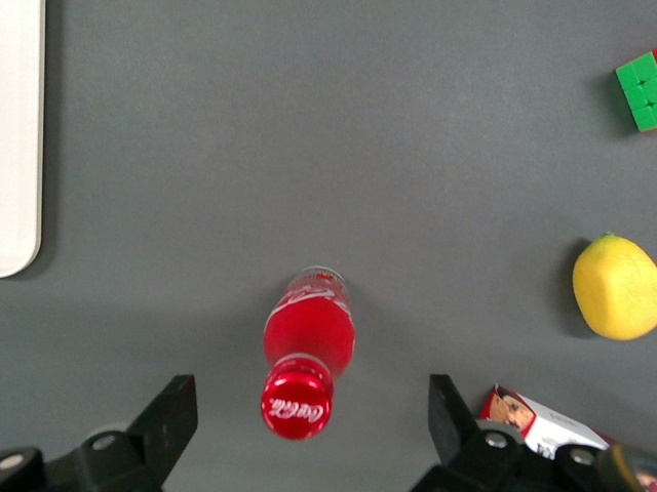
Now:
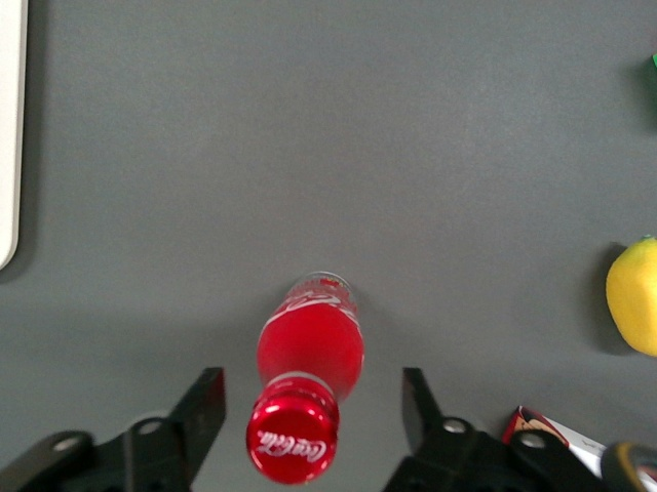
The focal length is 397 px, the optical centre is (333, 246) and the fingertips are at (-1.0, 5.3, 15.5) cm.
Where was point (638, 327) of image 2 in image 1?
[598, 314]
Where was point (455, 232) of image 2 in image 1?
[437, 229]
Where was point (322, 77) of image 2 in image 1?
[317, 89]
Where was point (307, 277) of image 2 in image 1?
[304, 272]
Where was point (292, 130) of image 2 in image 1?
[289, 138]
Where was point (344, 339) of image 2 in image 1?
[338, 327]
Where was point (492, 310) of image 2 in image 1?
[471, 299]
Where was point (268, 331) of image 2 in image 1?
[272, 321]
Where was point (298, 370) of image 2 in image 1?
[300, 352]
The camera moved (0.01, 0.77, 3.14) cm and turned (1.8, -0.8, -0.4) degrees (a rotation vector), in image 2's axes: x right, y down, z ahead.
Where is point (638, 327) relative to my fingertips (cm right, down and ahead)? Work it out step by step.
In image 1: (598, 314)
Lens distortion: small
Without the rotation = (598, 314) rotated by (-1.8, 0.8, 0.4) degrees = (607, 330)
Parallax in x = 607 − 638 = -31 px
Pixels from centre = 607 − 333 = 274 px
Depth = (focal length × move right − pixels from centre × move ahead) / parallax = (397 × 0.01 − 274 × 3.14) / (-31) = (3.97 − 860.36) / (-31) = -856.39 / (-31) = 27.6 cm
Right of the camera ≈ 21.5 cm
Down from the camera ≈ 5.7 cm
Offset = (right, down, depth) − fingertips = (21.5, 5.7, 27.6) − (-1.0, 5.3, 15.5) = (22.5, 0.4, 12.1) cm
Is that point where the fingertips would close? no
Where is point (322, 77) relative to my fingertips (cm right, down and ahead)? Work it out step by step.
In image 1: (317, 89)
Lens distortion: small
Without the rotation = (317, 89) rotated by (-1.8, 0.8, 0.4) degrees = (324, 103)
Parallax in y = 103 − 77 = 26 px
Pixels from centre = 103 − 246 = -143 px
Depth = (focal length × move down − pixels from centre × move ahead) / parallax = (397 × 0.77 − (-143) × 3.14) / 26 = (305.69 − (-449.02)) / 26 = 754.71 / 26 = 29.0 cm
Right of the camera ≈ -0.8 cm
Down from the camera ≈ -12.5 cm
Offset = (right, down, depth) − fingertips = (-0.8, -12.5, 29.0) − (-1.0, 5.3, 15.5) = (0.2, -17.8, 13.5) cm
Is that point where the fingertips would close? no
